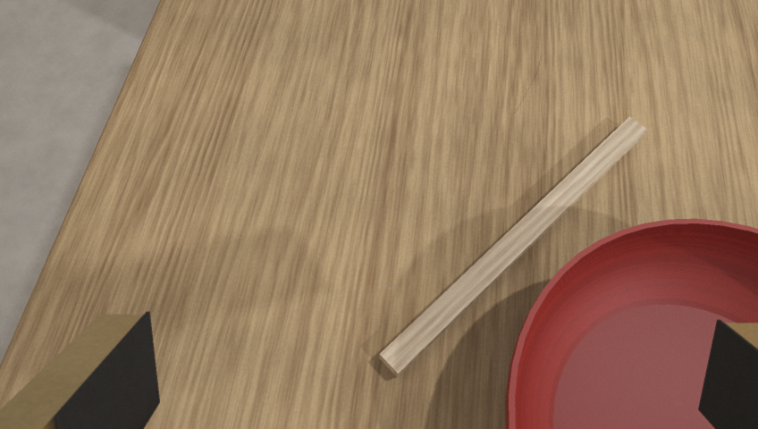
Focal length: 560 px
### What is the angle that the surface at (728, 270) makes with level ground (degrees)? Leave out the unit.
50

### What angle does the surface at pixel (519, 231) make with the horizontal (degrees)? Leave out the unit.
0

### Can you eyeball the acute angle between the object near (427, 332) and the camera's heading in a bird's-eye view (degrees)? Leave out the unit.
46

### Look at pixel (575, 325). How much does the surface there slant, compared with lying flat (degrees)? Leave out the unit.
32

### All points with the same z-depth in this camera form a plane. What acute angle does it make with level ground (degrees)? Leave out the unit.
27

